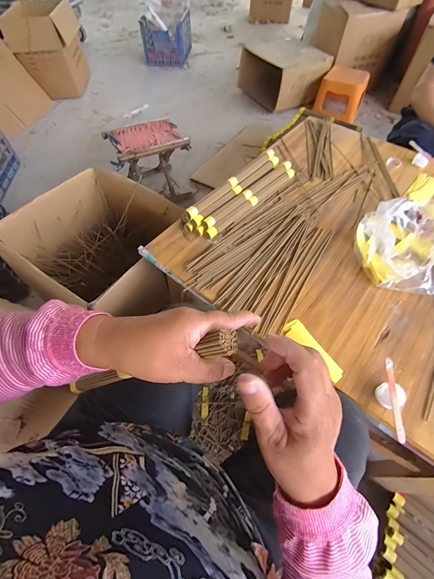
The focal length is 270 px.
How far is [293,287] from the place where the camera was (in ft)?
1.820

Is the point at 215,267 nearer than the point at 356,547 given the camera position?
No

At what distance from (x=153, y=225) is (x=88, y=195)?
0.819ft

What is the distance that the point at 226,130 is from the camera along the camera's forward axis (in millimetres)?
1649

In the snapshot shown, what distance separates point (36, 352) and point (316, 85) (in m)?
2.144

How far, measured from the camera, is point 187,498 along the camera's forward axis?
259 millimetres

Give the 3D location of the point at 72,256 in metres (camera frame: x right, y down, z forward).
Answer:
(-0.445, -0.101, 0.843)

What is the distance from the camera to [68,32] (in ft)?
5.458

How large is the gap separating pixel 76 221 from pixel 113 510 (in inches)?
34.52

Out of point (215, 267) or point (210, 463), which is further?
point (215, 267)

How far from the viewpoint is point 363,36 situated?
1621 mm

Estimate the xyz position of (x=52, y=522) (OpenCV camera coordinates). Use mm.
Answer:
(-104, 147, 173)

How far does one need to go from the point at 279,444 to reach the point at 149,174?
147.9 cm

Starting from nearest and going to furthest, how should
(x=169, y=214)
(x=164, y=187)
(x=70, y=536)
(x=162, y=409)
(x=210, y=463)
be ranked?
(x=70, y=536) < (x=210, y=463) < (x=162, y=409) < (x=169, y=214) < (x=164, y=187)

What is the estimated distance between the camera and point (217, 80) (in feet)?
6.387

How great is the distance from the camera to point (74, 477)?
8.32 inches

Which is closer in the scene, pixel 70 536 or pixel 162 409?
pixel 70 536

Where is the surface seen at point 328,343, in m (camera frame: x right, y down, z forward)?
(0.200, 0.097, 0.491)

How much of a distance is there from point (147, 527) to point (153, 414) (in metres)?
0.257

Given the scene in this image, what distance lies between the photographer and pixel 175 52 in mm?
2056

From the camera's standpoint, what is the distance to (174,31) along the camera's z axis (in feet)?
6.499

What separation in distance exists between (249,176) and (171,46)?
2.067 meters

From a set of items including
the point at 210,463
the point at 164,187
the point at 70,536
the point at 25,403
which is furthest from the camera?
the point at 164,187
